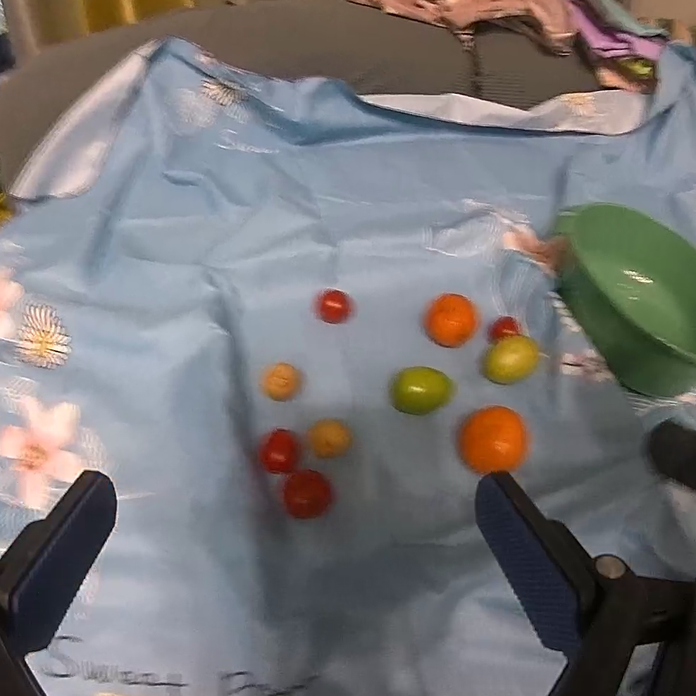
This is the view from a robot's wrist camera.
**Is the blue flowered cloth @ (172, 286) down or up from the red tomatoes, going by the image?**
Up.

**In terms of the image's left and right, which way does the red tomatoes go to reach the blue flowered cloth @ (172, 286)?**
Left.

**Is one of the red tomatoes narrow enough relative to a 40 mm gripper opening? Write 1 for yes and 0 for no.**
1

